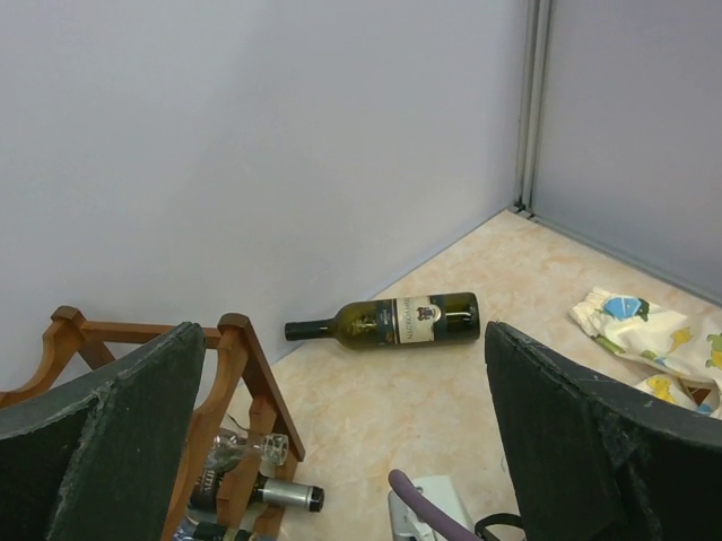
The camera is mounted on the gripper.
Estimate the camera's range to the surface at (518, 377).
0.122 m

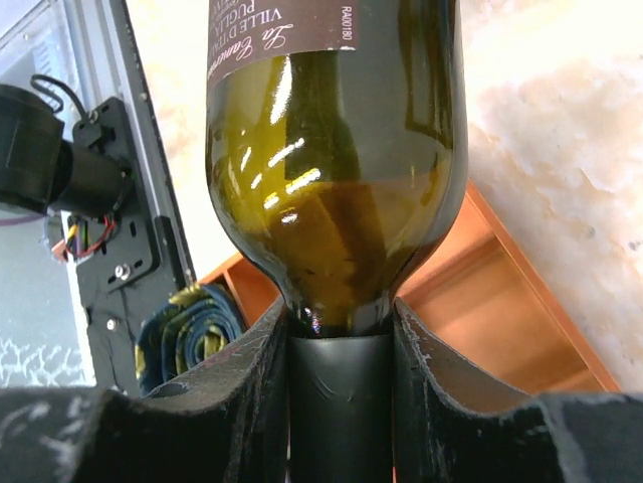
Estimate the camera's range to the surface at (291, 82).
0.098 m

